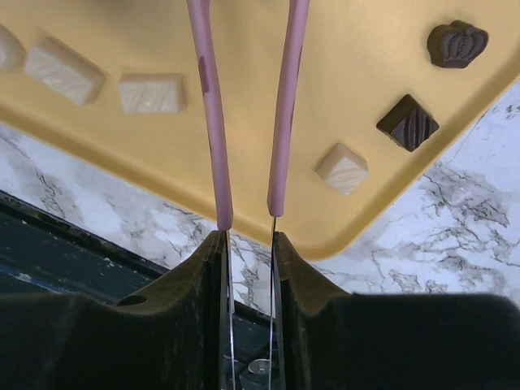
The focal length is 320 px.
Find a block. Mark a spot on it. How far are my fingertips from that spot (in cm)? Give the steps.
Where the fingertips would meet: pixel (250, 239), depth ≈ 14.9 cm
Block: pixel (51, 64), depth ≈ 17.0 cm
Forward = object depth - fingertip depth = 17.0 - 14.9 = 2.1 cm
Right of the fingertips ≈ -10.8 cm
Down from the fingertips ≈ -9.1 cm
Straight-line distance = √(forward² + right² + down²) = √(2.1² + (-10.8)² + (-9.1)²) = 14.3 cm
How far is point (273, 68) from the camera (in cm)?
18.8
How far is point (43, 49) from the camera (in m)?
0.17
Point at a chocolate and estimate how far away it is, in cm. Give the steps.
Position in the image: (407, 123)
Edges: (391, 109), (423, 142)
Size in pixels = √((423 - 391)² + (142 - 109)²) = 46 px
Real size ≈ 2.8 cm
Depth = focal length · real size / size in pixels = 320 · 2.8 / 46 = 19.5 cm
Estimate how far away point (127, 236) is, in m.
0.26
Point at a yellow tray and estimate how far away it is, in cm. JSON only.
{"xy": [366, 58], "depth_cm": 18.5}
